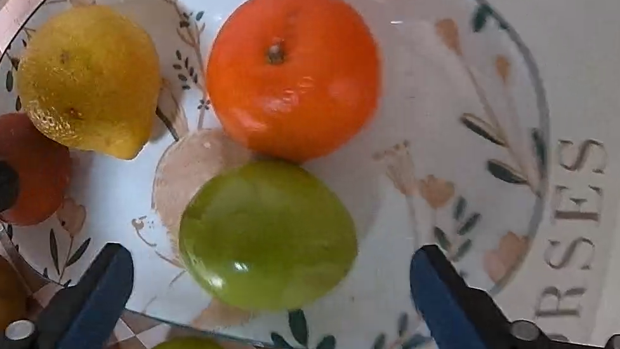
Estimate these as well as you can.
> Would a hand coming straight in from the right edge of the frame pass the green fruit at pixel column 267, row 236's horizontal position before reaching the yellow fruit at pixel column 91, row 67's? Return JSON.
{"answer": "yes"}
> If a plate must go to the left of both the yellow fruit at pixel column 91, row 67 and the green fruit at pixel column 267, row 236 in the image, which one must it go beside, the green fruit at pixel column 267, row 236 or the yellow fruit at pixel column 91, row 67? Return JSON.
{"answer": "the yellow fruit"}
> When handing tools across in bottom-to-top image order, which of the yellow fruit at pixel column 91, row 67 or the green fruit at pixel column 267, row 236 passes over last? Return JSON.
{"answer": "the yellow fruit"}
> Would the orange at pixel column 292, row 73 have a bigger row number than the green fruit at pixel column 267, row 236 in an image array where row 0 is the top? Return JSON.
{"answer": "no"}
